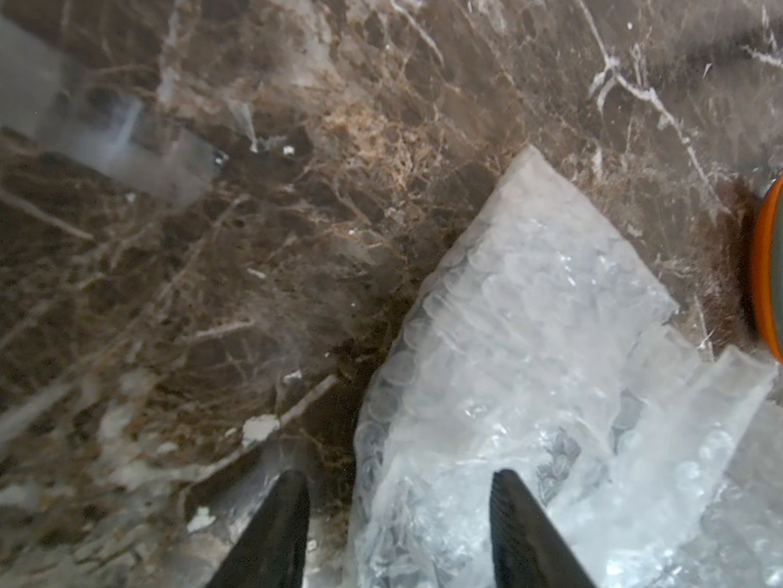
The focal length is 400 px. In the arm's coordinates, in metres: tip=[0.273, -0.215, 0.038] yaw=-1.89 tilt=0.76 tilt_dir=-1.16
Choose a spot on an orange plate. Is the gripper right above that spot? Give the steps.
Orange plate: at (766, 217)
Going straight down, the gripper lands at: (350, 458)
Error right in the image ~ 0.334 m
Error up in the image ~ 0.084 m
Image right, in the arm's axes = (cos(yaw), sin(yaw)) = (cos(-1.89), sin(-1.89)) = (-0.314, -0.949)
Image up, in the arm's axes = (-sin(yaw), cos(yaw)) = (0.949, -0.314)
Move = error right * image right + error up * image up = 0.334 * (-0.314, -0.949) + 0.084 * (0.949, -0.314) = (-0.025, -0.343) m
Target = tip + move = (0.273, -0.215) + (-0.025, -0.343) = (0.248, -0.558) m
Length of the move = sqrt((-0.025)**2 + (-0.343)**2) = 0.344 m
Lined up (within 0.02 m)? 0.344 >= 0.02, so no
